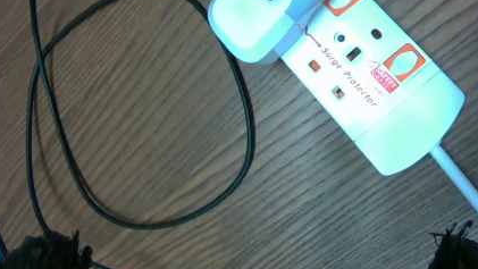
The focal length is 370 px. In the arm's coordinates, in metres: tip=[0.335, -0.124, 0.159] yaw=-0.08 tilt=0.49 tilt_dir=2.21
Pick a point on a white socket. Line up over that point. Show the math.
White socket: at (394, 111)
Where the gripper would land: (341, 153)
Gap right in the picture: about 0.034 m
Gap up in the picture: about 0.031 m
Picture right, in the arm's axes = (cos(yaw), sin(yaw)) = (cos(-0.08), sin(-0.08)) = (0.997, -0.080)
Picture up, in the arm's axes = (-sin(yaw), cos(yaw)) = (0.080, 0.997)
Move = gap right * picture right + gap up * picture up = 0.034 * (0.997, -0.080) + 0.031 * (0.080, 0.997) = (0.036, 0.028) m
Goal = tip + move = (0.335, -0.124) + (0.036, 0.028) = (0.371, -0.096) m
Length of the move = sqrt(0.036^2 + 0.028^2) = 0.046 m
Lined up already (within 0.02 m)? 0.046 >= 0.02, so no
